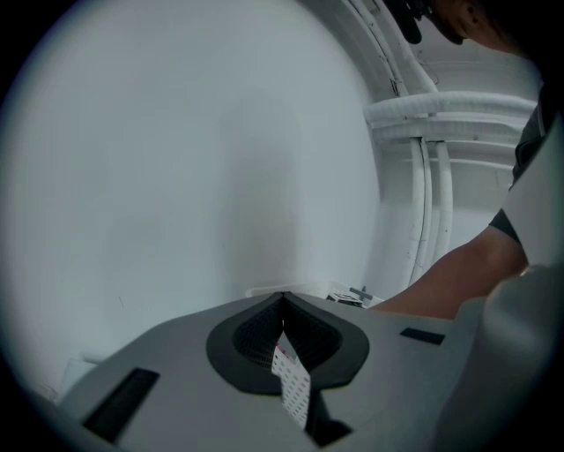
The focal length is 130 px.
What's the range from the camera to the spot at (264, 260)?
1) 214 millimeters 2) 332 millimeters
2) 332 millimeters
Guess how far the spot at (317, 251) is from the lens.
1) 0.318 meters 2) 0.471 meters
2) 0.471 meters
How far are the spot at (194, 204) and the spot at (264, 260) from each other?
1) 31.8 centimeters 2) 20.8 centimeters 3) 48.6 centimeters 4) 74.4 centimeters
2) 20.8 centimeters
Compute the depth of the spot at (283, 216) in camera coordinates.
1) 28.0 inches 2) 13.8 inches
2) 13.8 inches
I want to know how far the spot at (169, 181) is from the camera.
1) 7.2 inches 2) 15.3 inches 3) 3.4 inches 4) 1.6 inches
1) 7.2 inches
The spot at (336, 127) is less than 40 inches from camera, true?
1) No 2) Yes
2) Yes
